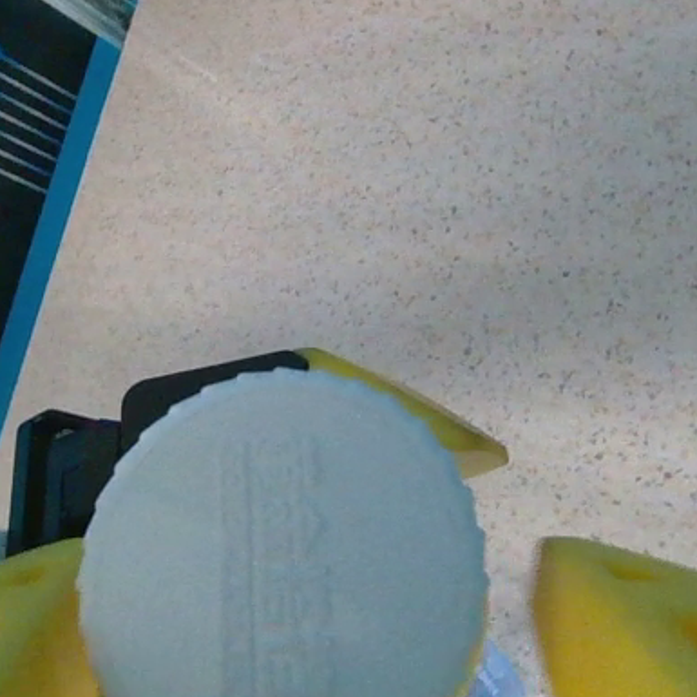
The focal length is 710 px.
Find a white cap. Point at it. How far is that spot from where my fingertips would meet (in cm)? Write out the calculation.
Where the fingertips would meet: at (322, 574), depth ~ 9.3 cm
White cap: at (283, 583), depth ~ 6.6 cm
Ahead = object depth - fingertip depth = 6.6 - 9.3 = -2.7 cm
Right of the fingertips ~ -0.4 cm
Down from the fingertips ~ -0.9 cm
Straight-line distance = sqrt(ahead**2 + right**2 + down**2) = sqrt((-2.7)**2 + (-0.4)**2 + (-0.9)**2) = 2.9 cm
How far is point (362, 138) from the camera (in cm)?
46.7
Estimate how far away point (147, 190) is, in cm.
61.6
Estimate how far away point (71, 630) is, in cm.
7.7
